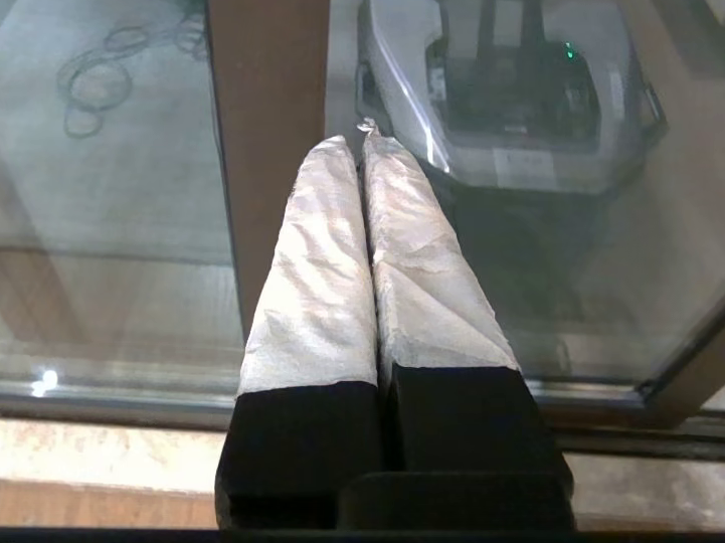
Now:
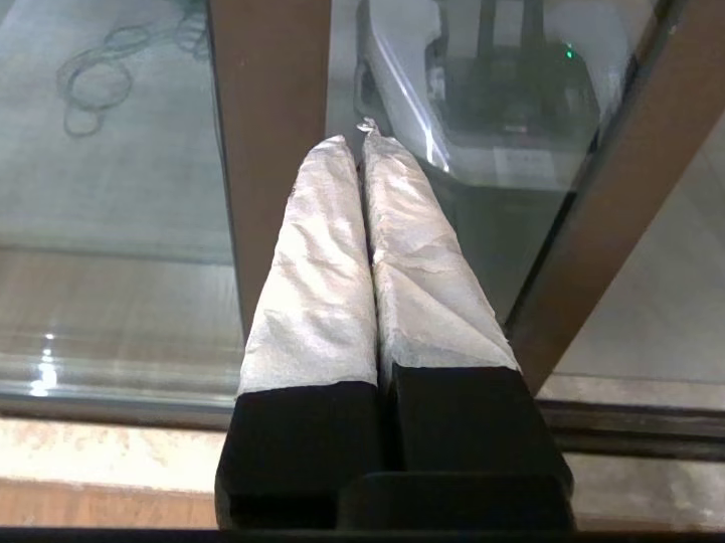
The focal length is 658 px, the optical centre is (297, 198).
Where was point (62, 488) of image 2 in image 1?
[63, 488]
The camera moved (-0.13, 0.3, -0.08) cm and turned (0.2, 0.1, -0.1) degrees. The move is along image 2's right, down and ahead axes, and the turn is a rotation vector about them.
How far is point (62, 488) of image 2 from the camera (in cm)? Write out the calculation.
Match in image 1: (63, 488)
Lens distortion: small
Corrected for the turn = (63, 488) rotated by (-0.2, -0.1, 0.1) degrees = (61, 491)
Parallax in y = 491 - 488 = 3 px, too small to triangulate
Depth by eye ≈ 68.9 cm
